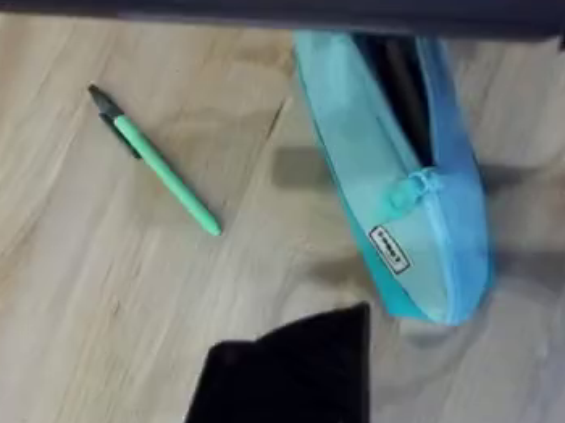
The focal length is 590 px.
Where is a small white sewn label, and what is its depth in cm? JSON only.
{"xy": [393, 254], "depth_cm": 35.2}
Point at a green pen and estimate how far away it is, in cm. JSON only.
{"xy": [112, 115], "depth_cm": 42.2}
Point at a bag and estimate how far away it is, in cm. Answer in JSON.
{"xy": [378, 84], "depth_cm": 32.0}
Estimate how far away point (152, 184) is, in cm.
42.3
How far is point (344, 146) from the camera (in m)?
0.341
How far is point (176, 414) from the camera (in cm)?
40.6
